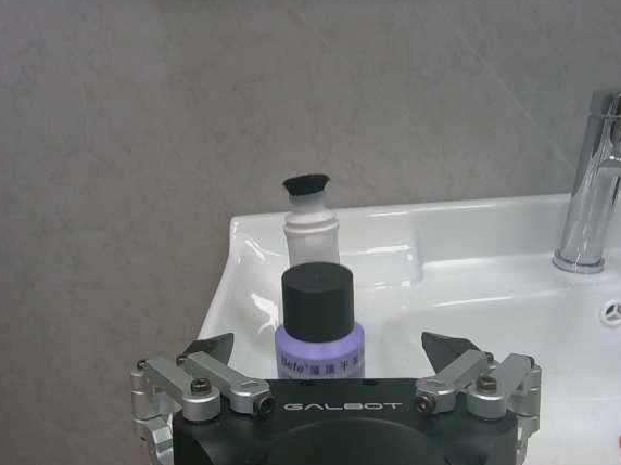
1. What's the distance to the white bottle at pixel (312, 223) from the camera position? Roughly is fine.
about 29 centimetres
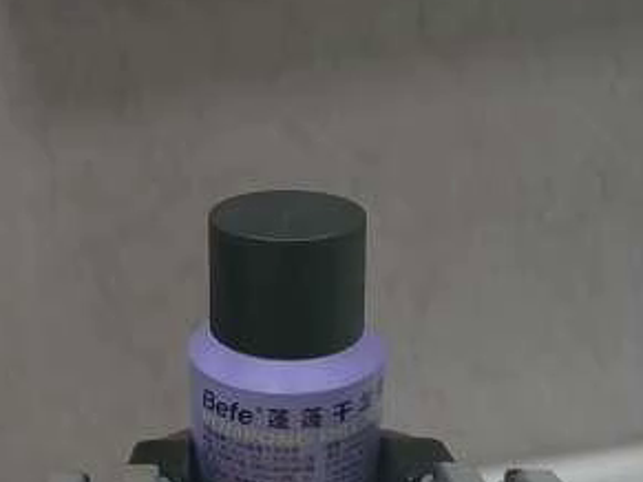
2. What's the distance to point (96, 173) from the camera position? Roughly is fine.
about 47 centimetres
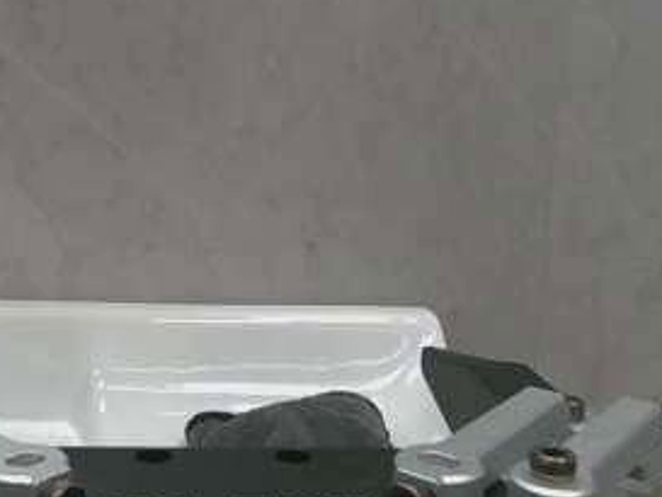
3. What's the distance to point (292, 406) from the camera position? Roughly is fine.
about 53 centimetres
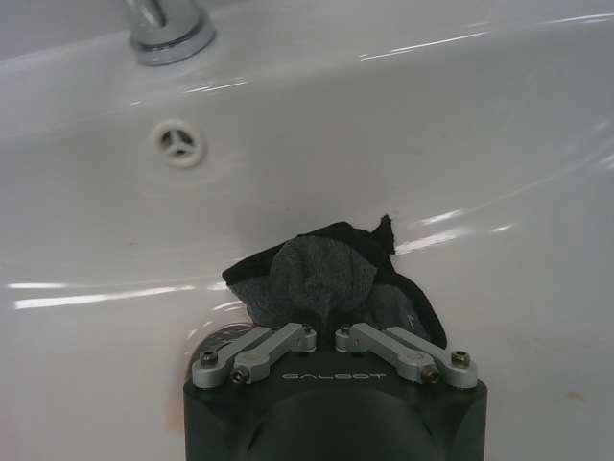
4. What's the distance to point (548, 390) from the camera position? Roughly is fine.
about 19 centimetres
